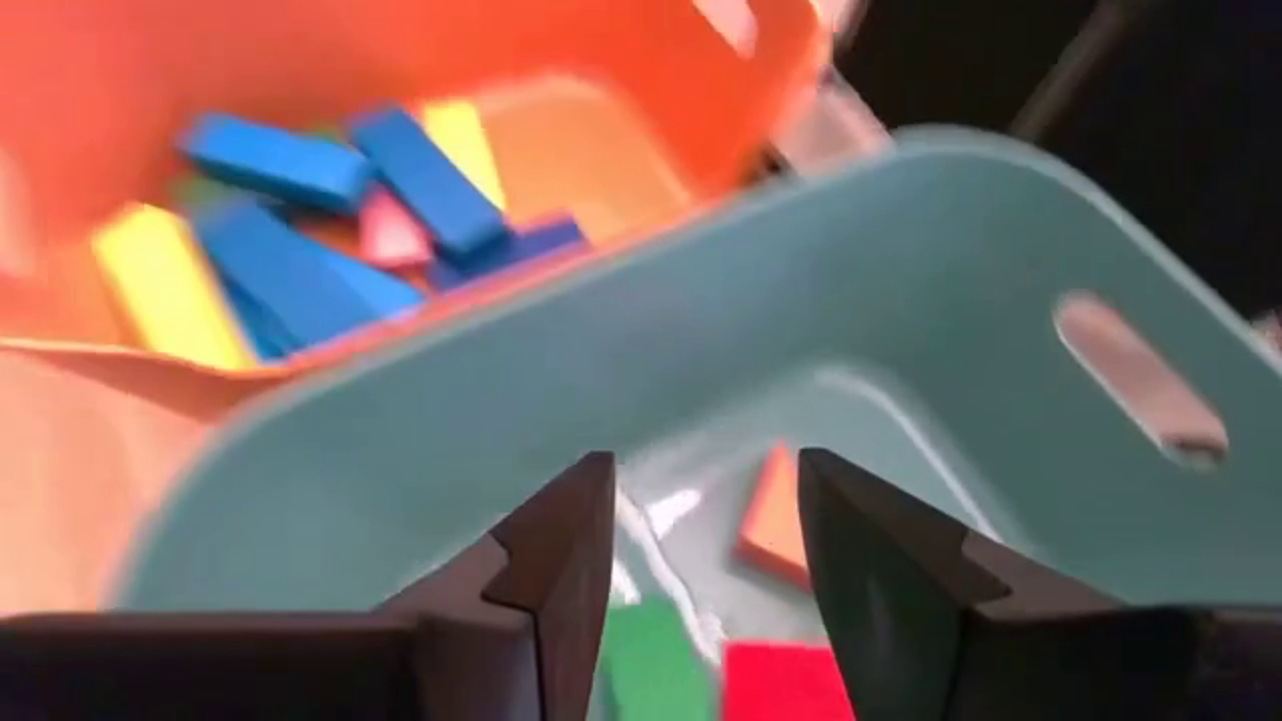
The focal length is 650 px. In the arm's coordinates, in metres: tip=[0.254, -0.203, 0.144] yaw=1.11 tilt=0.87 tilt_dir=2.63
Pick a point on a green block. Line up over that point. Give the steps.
Green block: at (662, 679)
Spot straight below the gripper: (656, 606)
Offset right in the image ≈ 0.002 m
Offset up in the image ≈ -0.025 m
Image right, in the arm's axes = (cos(yaw), sin(yaw)) = (cos(1.11), sin(1.11)) = (0.445, 0.896)
Image up, in the arm's axes = (-sin(yaw), cos(yaw)) = (-0.896, 0.445)
Move = offset right * image right + offset up * image up = 0.002 * (0.445, 0.896) + (-0.025) * (-0.896, 0.445) = (0.023, -0.009) m
Goal = tip + move = (0.254, -0.203) + (0.023, -0.009) = (0.277, -0.212) m
Distance to move = sqrt(0.023^2 + (-0.009)^2) = 0.025 m
Lined up to begin with (within 0.02 m)? 0.025 >= 0.02, so no
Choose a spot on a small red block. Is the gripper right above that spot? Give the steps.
Small red block: at (786, 683)
Spot straight below the gripper: (656, 606)
Offset right in the image ≈ 0.045 m
Offset up in the image ≈ -0.026 m
Image right, in the arm's axes = (cos(yaw), sin(yaw)) = (cos(1.11), sin(1.11)) = (0.445, 0.896)
Image up, in the arm's axes = (-sin(yaw), cos(yaw)) = (-0.896, 0.445)
Move = offset right * image right + offset up * image up = 0.045 * (0.445, 0.896) + (-0.026) * (-0.896, 0.445) = (0.043, 0.029) m
Goal = tip + move = (0.254, -0.203) + (0.043, 0.029) = (0.297, -0.174) m
Distance to move = sqrt(0.043^2 + 0.029^2) = 0.052 m
Lined up (within 0.02 m)? 0.052 >= 0.02, so no
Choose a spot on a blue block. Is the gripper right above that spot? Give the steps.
Blue block: at (309, 171)
Spot straight below the gripper: (656, 606)
Offset right in the image ≈ -0.145 m
Offset up in the image ≈ 0.164 m
Image right, in the arm's axes = (cos(yaw), sin(yaw)) = (cos(1.11), sin(1.11)) = (0.445, 0.896)
Image up, in the arm's axes = (-sin(yaw), cos(yaw)) = (-0.896, 0.445)
Move = offset right * image right + offset up * image up = -0.145 * (0.445, 0.896) + 0.164 * (-0.896, 0.445) = (-0.211, -0.057) m
Goal = tip + move = (0.254, -0.203) + (-0.211, -0.057) = (0.043, -0.260) m
Distance to move = sqrt((-0.211)^2 + (-0.057)^2) = 0.219 m
Lined up (within 0.02 m)? 0.219 >= 0.02, so no
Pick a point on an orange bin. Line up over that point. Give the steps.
Orange bin: at (633, 109)
Spot straight below the gripper: (656, 606)
Offset right in the image ≈ -0.010 m
Offset up in the image ≈ 0.247 m
Image right, in the arm's axes = (cos(yaw), sin(yaw)) = (cos(1.11), sin(1.11)) = (0.445, 0.896)
Image up, in the arm's axes = (-sin(yaw), cos(yaw)) = (-0.896, 0.445)
Move = offset right * image right + offset up * image up = -0.010 * (0.445, 0.896) + 0.247 * (-0.896, 0.445) = (-0.226, 0.101) m
Goal = tip + move = (0.254, -0.203) + (-0.226, 0.101) = (0.028, -0.102) m
Distance to move = sqrt((-0.226)^2 + 0.101^2) = 0.248 m
Lined up to begin with (within 0.02 m)? 0.248 >= 0.02, so no
